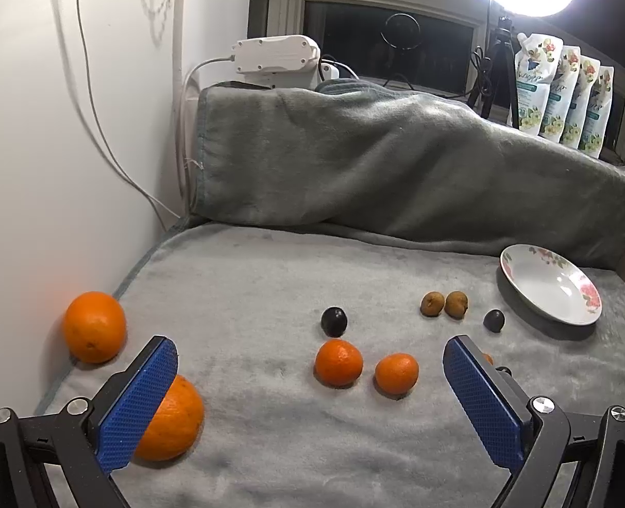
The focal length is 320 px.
Give me the range from the camera to pixel (x=283, y=157).

40.4cm

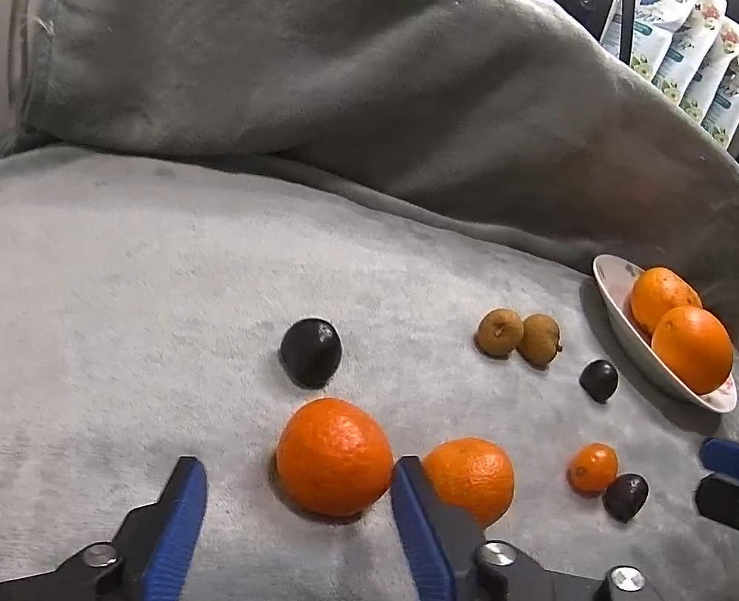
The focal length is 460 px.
Give me the range from the camera to pixel (x=517, y=577).

6.8cm

